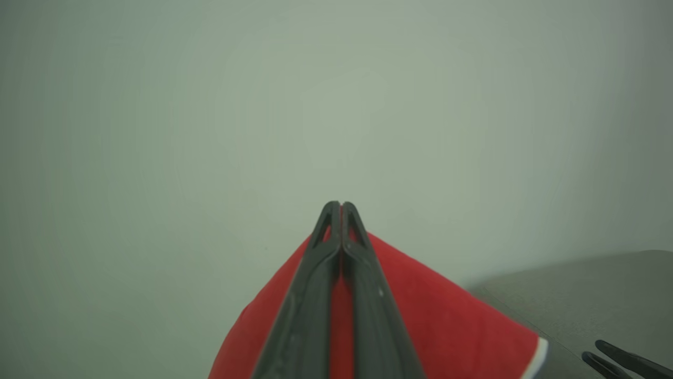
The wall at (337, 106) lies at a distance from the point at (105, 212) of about 440 mm.
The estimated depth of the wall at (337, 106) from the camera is 471 mm.
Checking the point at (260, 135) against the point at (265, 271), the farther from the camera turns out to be the point at (265, 271).
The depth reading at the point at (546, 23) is 543 mm.
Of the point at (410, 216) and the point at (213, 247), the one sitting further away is the point at (410, 216).
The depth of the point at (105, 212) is 406 mm.
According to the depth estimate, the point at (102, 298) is 440 mm from the camera.
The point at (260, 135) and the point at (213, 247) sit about 230 mm from each other.
